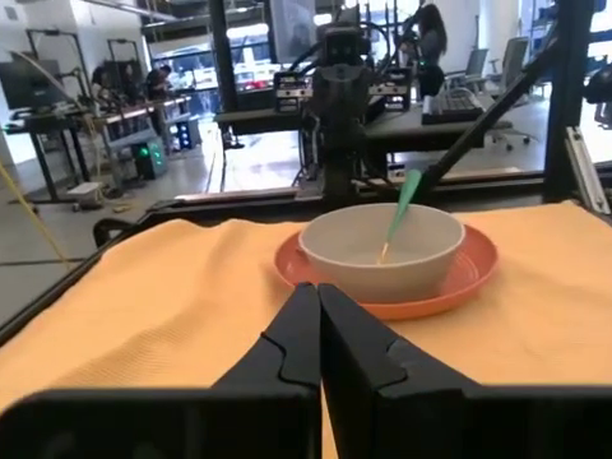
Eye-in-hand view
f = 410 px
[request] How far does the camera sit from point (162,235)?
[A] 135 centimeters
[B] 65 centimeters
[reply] [B] 65 centimeters
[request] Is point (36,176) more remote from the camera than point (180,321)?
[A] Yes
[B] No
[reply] [A] Yes
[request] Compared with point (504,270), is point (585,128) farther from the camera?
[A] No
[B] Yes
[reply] [B] Yes
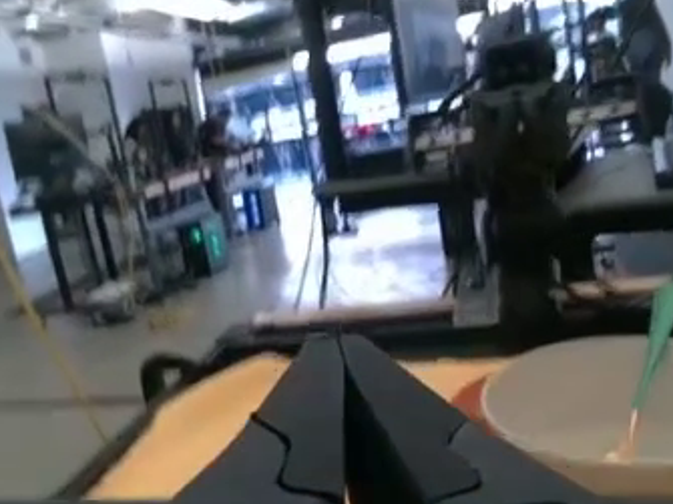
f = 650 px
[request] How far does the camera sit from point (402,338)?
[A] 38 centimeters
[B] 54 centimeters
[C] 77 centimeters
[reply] [C] 77 centimeters
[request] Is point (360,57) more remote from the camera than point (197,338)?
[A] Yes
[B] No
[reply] [B] No
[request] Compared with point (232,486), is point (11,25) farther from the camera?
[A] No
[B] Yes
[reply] [B] Yes
